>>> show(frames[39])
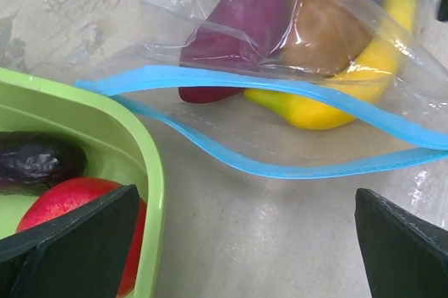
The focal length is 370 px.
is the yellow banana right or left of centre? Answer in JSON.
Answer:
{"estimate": "right"}
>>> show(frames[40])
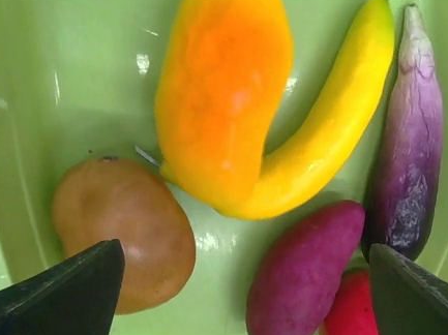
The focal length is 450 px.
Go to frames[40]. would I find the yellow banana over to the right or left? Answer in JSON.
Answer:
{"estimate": "right"}
